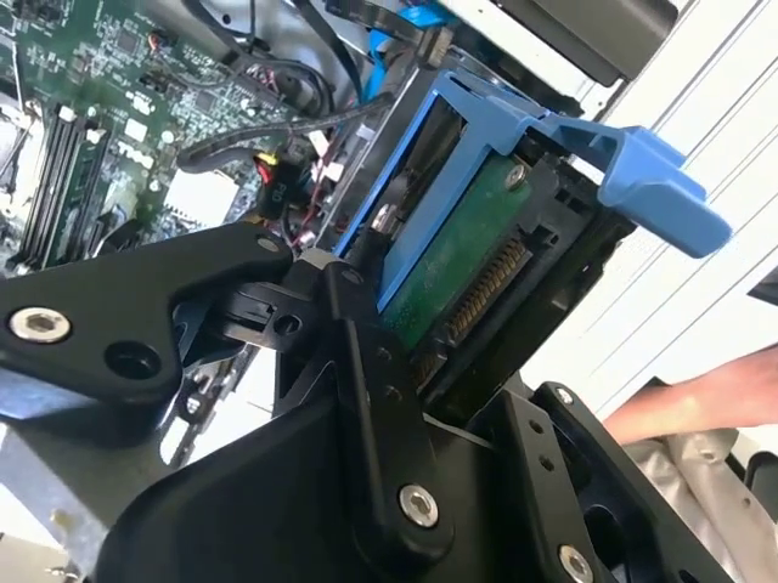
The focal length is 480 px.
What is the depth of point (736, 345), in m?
0.576
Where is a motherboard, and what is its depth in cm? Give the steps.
Pixel: (119, 91)
Endpoints: (42, 133), (292, 115)
Apparent size = sqrt((292 - 42)**2 + (133 - 115)**2) = 251 px
Physical size ~ 18.1 cm
Depth = focal length * physical size / apparent size = 480 * 18.1 / 251 = 34.6 cm
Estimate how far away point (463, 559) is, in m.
0.069
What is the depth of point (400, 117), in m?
0.220
